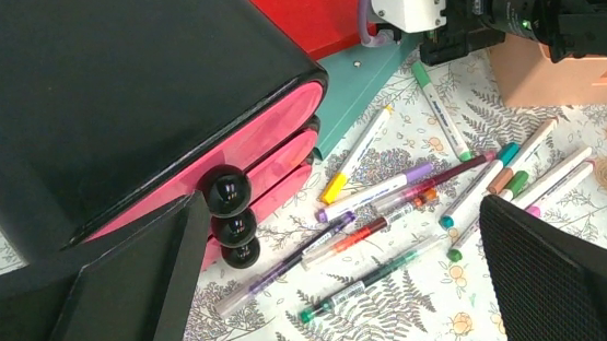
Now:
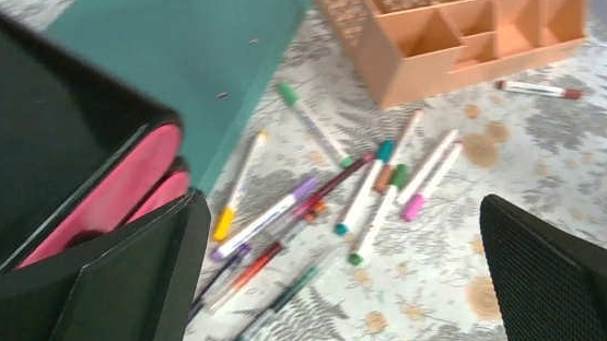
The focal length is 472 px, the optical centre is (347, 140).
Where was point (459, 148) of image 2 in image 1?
[590, 168]
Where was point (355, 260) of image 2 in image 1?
[455, 257]
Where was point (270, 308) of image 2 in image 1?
[362, 281]
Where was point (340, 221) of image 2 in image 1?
[448, 213]
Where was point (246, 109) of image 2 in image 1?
[377, 82]
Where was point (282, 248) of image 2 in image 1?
[385, 226]
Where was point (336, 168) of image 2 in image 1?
[453, 160]
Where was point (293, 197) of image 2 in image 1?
[405, 178]
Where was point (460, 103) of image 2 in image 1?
[601, 121]
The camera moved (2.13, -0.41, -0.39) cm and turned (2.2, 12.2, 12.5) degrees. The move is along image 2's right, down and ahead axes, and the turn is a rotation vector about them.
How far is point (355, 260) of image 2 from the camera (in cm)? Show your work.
In image 1: (455, 257)
Lens distortion: small
Without the rotation = (455, 257) rotated by (-2.2, -12.2, -12.5) degrees = (378, 258)
Disparity in x = 378 − 355 = 23 px
Pixels from centre = 378 − 347 = 31 px
Depth = (focal length × move right − pixels from centre × move ahead) ÷ disparity = (472 × 2.13 − 31 × (-0.39)) ÷ 23 = (1005.36 − (-12.09)) ÷ 23 = 1017.45 ÷ 23 = 44.2 cm
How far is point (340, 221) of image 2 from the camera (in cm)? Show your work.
In image 1: (448, 213)
Lens distortion: small
Without the rotation = (448, 213) rotated by (-2.2, -12.2, -12.5) degrees = (362, 217)
Disparity in x = 362 − 340 = 22 px
Pixels from centre = 362 − 347 = 15 px
Depth = (focal length × move right − pixels from centre × move ahead) ÷ disparity = (472 × 2.13 − 15 × (-0.39)) ÷ 22 = (1005.36 − (-5.85)) ÷ 22 = 1011.21 ÷ 22 = 46.0 cm
